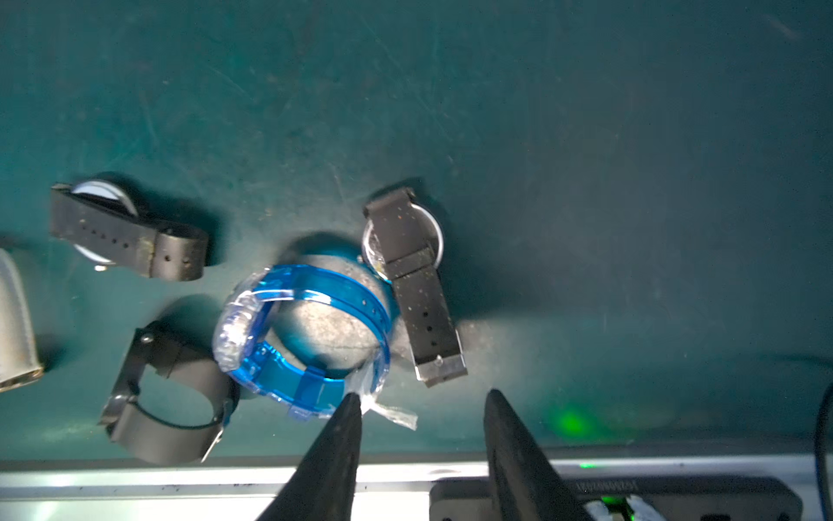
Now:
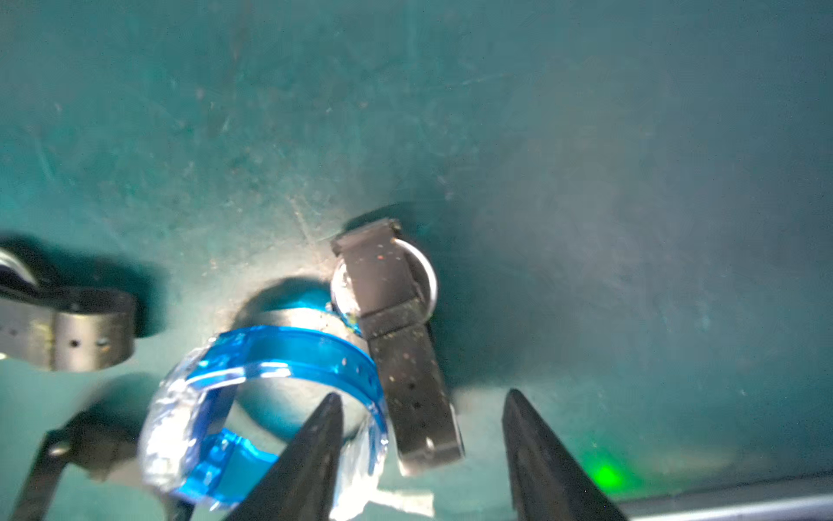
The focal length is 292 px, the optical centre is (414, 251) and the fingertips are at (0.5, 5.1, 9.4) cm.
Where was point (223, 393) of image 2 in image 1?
[273, 309]
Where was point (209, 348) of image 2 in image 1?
[265, 274]
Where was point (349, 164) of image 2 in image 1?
[379, 142]
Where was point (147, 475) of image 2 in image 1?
[217, 353]
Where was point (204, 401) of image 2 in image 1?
[260, 311]
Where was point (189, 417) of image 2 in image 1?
[250, 319]
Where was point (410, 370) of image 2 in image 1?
[424, 301]
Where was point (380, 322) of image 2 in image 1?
[400, 266]
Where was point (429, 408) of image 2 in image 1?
[439, 331]
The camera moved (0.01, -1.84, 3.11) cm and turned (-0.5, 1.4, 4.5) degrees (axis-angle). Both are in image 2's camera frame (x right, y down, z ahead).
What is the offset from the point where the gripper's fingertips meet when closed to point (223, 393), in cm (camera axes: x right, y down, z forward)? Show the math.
Same point in image 1: (273, 309)
Lens distortion: small
With the camera's turn undone = (273, 309) rotated by (0.5, -1.4, -4.5) degrees = (269, 318)
Shift in y = 318 - 393 = -75 px
Pixels from centre = 318 - 251 = 67 px
Depth = (focal length * move down - pixels from centre * move ahead) / shift = (292 * (-1.84) - 67 * 3.11) / (-75) = (-537.28 - 208.37) / (-75) = -745.65 / (-75) = 9.9 cm
Right of the camera: about -6.5 cm
Down from the camera: about 4.5 cm
From the fingertips = (right, down, depth) - fingertips = (-6.5, 4.5, 9.9) - (0.5, 5.1, 9.4) = (-7.0, -0.6, 0.5) cm
Would the fingertips close on that exact spot? no
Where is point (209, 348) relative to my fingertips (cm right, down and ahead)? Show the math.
Same point in image 1: (265, 274)
Lens distortion: small
With the camera's turn undone = (265, 274) rotated by (0.5, -1.4, -4.5) degrees = (258, 284)
Shift in y = 284 - 348 = -64 px
Pixels from centre = 284 - 251 = 33 px
Depth = (focal length * move down - pixels from centre * move ahead) / shift = (292 * (-1.84) - 33 * 3.11) / (-64) = (-537.28 - 102.63) / (-64) = -639.91 / (-64) = 10.0 cm
Right of the camera: about -7.0 cm
Down from the camera: about 3.1 cm
From the fingertips = (right, down, depth) - fingertips = (-7.0, 3.1, 10.0) - (0.5, 5.1, 9.4) = (-7.5, -2.0, 0.6) cm
Would the fingertips close on that exact spot? no
